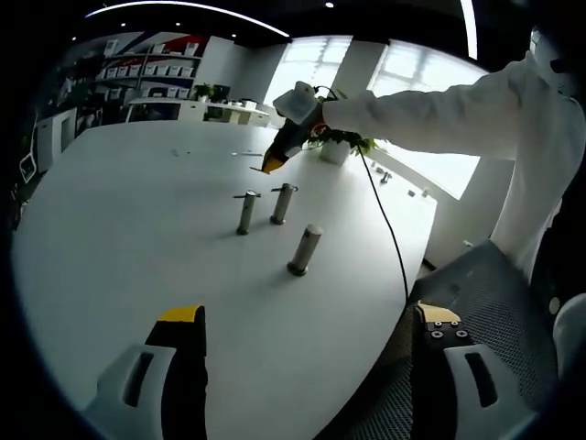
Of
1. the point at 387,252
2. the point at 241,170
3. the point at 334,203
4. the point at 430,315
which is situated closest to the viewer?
the point at 430,315

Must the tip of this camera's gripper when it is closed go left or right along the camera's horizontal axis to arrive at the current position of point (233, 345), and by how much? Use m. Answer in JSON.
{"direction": "left", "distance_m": 0.066}

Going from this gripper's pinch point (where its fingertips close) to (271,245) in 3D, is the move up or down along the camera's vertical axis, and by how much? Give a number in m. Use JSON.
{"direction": "up", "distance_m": 0.029}

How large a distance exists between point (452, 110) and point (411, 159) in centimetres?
234.1

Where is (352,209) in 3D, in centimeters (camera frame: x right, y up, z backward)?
(12.2, 3.9, -49.5)

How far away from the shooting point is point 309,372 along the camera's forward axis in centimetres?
14.0

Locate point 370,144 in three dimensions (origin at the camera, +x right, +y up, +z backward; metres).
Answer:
(0.326, 0.400, -0.878)

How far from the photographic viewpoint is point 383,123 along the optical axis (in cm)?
28.1

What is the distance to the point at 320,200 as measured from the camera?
47.0cm

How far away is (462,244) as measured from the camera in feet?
5.88

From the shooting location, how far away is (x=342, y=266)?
0.948 feet

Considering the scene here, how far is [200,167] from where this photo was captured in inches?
15.41

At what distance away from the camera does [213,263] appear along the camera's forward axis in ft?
0.67

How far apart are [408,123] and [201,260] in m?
0.36

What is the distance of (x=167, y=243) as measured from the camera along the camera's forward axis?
196 millimetres

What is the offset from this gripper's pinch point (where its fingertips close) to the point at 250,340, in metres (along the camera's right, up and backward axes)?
(-0.053, -0.047, -0.034)

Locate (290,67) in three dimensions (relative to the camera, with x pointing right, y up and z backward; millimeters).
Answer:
(-306, 3346, -3150)

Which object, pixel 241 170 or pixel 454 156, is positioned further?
pixel 454 156

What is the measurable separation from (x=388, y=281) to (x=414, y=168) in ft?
7.76

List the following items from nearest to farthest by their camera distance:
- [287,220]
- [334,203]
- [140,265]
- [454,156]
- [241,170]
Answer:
[140,265] → [287,220] → [241,170] → [334,203] → [454,156]

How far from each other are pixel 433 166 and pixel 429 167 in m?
0.05

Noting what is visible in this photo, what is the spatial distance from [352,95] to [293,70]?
176.4cm

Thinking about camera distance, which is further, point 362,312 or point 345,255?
point 345,255

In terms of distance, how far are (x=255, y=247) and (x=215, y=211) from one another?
97 millimetres

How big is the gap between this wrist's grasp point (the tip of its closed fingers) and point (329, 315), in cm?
10.3

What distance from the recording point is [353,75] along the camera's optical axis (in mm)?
2273

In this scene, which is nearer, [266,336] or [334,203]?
[266,336]
